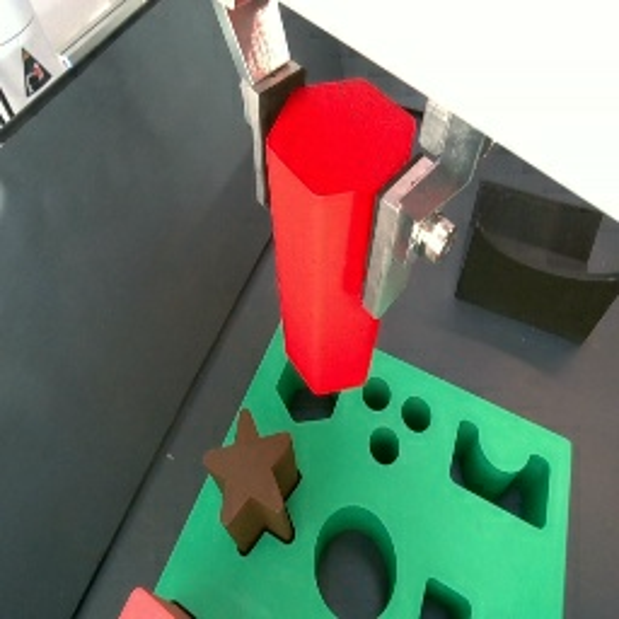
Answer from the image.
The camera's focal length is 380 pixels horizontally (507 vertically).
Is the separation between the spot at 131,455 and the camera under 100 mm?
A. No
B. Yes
A
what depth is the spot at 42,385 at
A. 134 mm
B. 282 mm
B
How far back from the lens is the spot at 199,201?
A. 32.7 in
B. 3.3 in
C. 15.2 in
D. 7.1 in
C
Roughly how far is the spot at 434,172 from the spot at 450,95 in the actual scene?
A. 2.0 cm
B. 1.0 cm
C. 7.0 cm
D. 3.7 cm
D
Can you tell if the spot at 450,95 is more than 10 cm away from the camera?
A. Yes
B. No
B
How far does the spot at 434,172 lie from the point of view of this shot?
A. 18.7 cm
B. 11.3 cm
B
